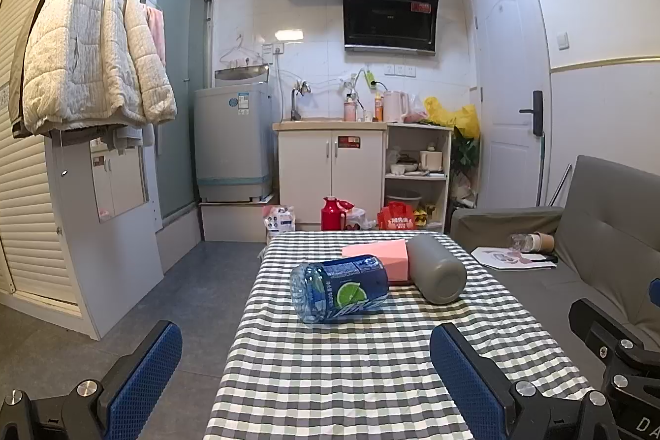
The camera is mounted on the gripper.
**Question:** Would the blue plastic bottle seen at (x=328, y=291) go between two walls 10 centimeters apart? Reply YES or NO.
**Answer:** YES.

**Question:** Estimate the physical length of the blue plastic bottle seen at (x=328, y=291) from the picture.
**Answer:** 11.9 centimeters.

**Question:** What is the true 3D distance from the pink box seen at (x=391, y=253) to the blue plastic bottle seen at (x=328, y=291)?
**Answer:** 13.9 centimeters.

**Question:** Work out which of the blue plastic bottle seen at (x=328, y=291) and the pink box is closer to the camera.
**Answer:** The blue plastic bottle.

